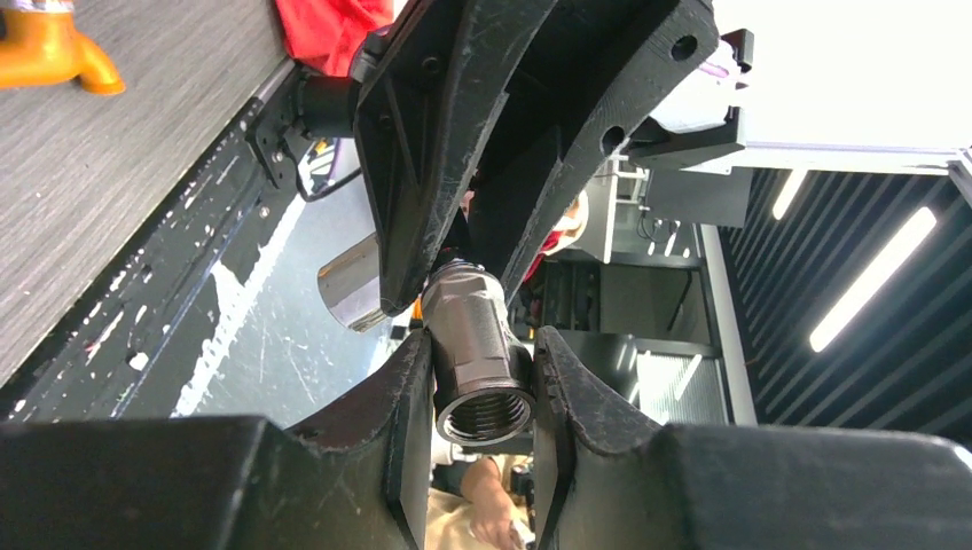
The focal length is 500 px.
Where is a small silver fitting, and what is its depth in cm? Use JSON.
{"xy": [484, 401], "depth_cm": 12.8}
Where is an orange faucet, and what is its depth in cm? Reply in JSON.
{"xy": [48, 54], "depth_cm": 24.2}
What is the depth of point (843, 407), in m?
3.032
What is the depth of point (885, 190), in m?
2.799
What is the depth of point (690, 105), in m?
0.391
